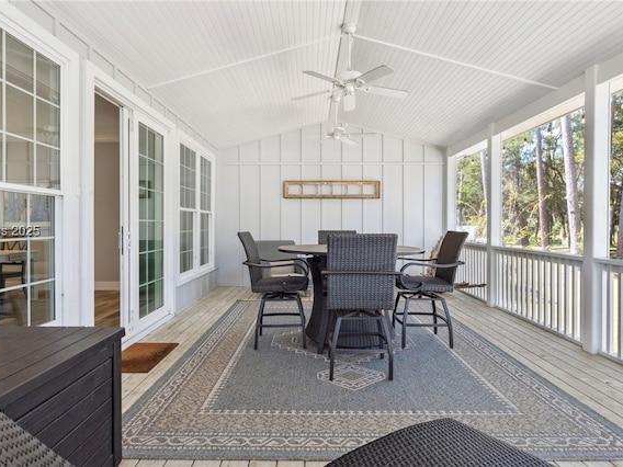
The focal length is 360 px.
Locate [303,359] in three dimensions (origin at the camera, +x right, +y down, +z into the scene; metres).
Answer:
(-0.07, 1.06, 3.07)

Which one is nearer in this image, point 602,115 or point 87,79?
point 87,79

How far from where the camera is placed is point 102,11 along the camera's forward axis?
259 centimetres

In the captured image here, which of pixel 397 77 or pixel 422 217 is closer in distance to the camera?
pixel 397 77

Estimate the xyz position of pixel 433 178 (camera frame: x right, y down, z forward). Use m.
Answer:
(2.39, -1.08, 7.17)

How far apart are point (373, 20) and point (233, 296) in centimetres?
444

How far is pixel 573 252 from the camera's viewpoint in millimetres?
3916

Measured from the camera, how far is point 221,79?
4258 millimetres

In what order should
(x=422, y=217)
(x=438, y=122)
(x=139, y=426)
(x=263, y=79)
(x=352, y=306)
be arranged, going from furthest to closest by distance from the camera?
(x=422, y=217)
(x=438, y=122)
(x=263, y=79)
(x=352, y=306)
(x=139, y=426)

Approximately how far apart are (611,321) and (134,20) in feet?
15.3

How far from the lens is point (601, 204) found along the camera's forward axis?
330 cm

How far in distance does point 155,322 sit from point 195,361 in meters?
1.34

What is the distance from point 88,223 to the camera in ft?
9.11

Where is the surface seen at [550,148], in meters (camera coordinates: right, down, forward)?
(2.86, -1.02, 4.40)

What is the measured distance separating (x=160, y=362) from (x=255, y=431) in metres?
1.40

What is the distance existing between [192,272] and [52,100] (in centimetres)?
344

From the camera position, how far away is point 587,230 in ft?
11.1

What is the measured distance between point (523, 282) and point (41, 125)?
5090mm

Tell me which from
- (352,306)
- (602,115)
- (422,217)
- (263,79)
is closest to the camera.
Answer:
(352,306)

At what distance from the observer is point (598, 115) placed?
3252 millimetres

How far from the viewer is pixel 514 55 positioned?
3542 millimetres

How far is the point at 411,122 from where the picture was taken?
6.15 meters

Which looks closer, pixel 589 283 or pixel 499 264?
pixel 589 283
